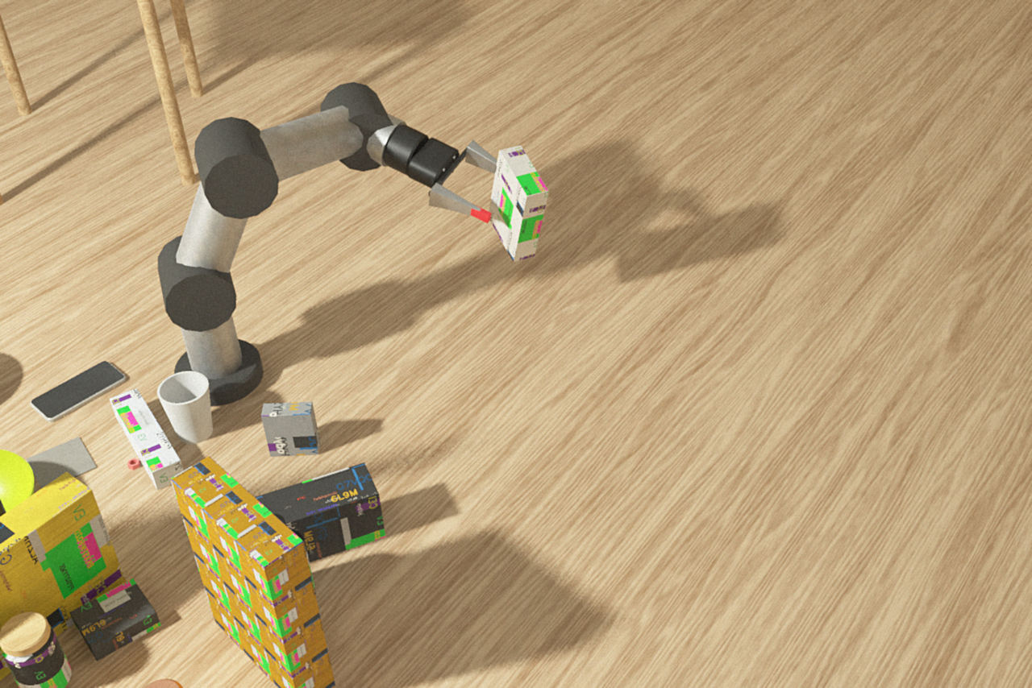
- distance the box near (x=518, y=203) and the phone near (x=77, y=391)
Use metres.
= 0.77
- Does the gap between the lens and the jar near (x=34, y=652) exceed 1 metre? Yes or no?
= Yes
- Depth estimate for the box near (x=518, y=203), please. Use metres.
= 1.87
